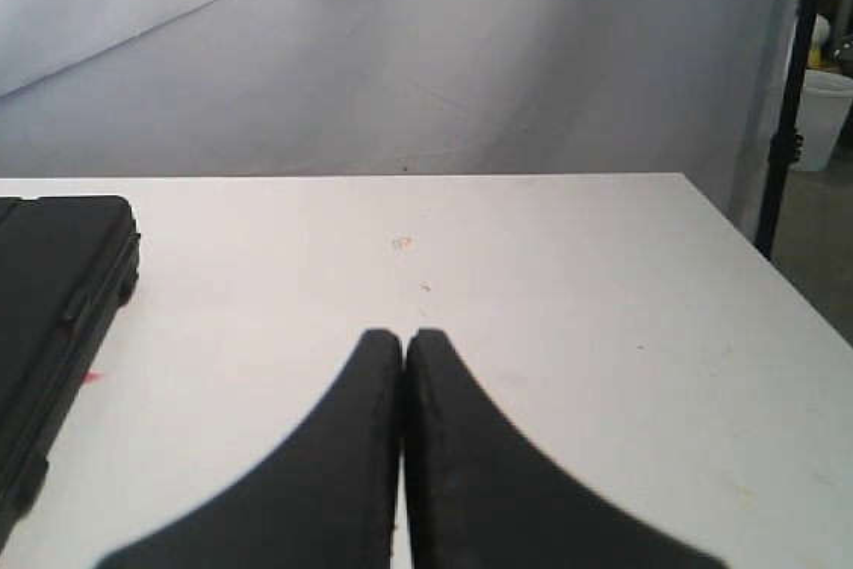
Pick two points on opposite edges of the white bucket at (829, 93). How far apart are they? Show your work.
True span ≈ 36.0 cm
Edges: (816, 169), (834, 74)
Apparent span = sqrt((834 - 816)^2 + (169 - 74)^2) = 97 px
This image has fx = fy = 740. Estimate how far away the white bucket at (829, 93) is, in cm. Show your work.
Depth = focal length * true span / apparent span = 740 * 36.0 / 97 = 274.6 cm
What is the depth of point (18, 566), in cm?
32.7
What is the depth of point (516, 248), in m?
0.587
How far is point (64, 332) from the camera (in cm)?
40.5
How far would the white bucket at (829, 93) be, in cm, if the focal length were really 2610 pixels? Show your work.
Depth = focal length * true span / apparent span = 2610 * 36.0 / 97 = 968.7 cm
